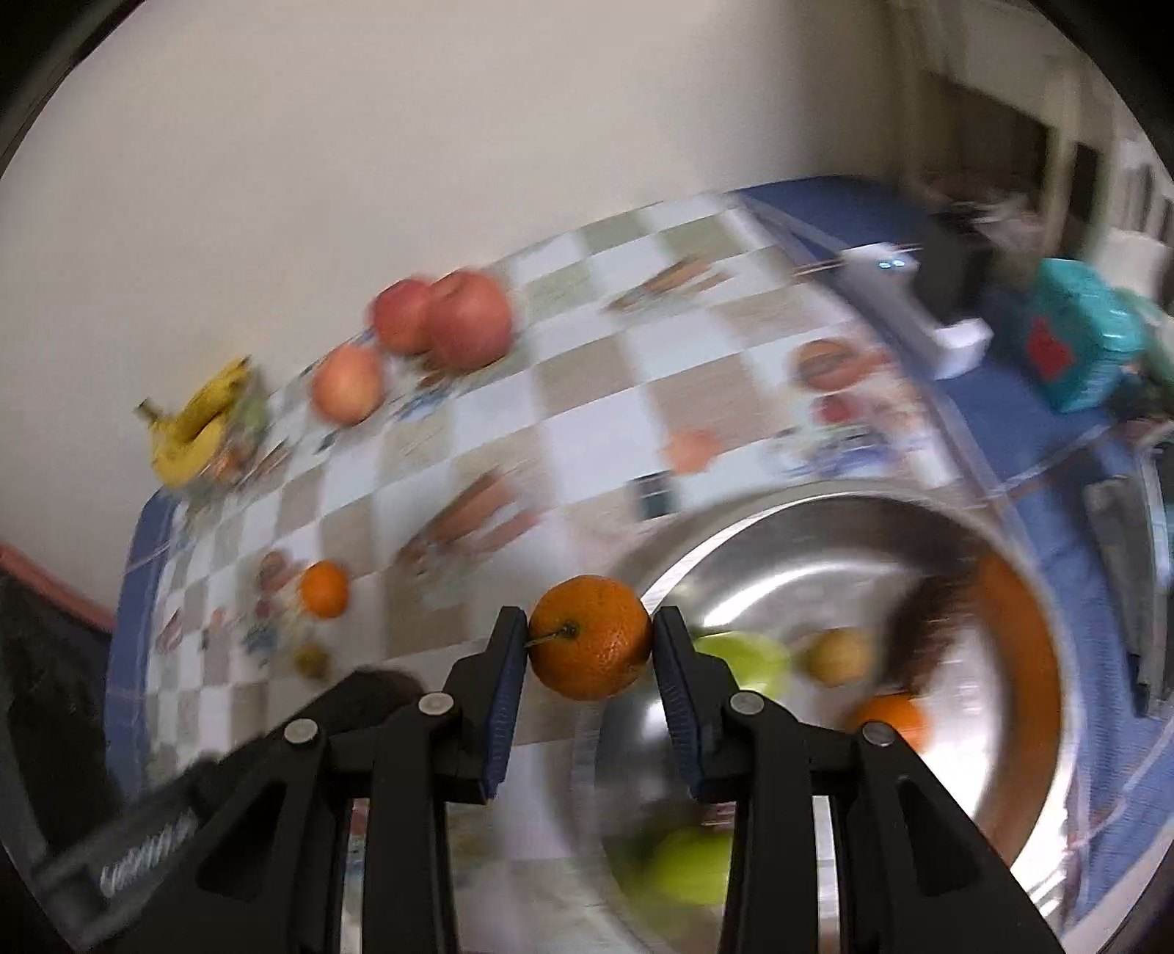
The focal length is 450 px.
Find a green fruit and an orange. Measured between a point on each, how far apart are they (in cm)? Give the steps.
Green fruit: pixel (760, 664), depth ≈ 15.7 cm
Orange: pixel (588, 643), depth ≈ 11.4 cm
Gap across the image ≈ 7.1 cm
Depth gap = 15.7 - 11.4 = 4.3 cm
Straight-line distance = sqrt(gap across the image^2 + depth gap^2) = sqrt(7.1^2 + 4.3^2) = 8.3 cm
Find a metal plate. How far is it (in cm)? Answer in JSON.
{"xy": [805, 561], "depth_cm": 19.4}
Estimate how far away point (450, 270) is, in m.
0.416
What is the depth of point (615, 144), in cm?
32.9
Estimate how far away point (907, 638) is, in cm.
15.1
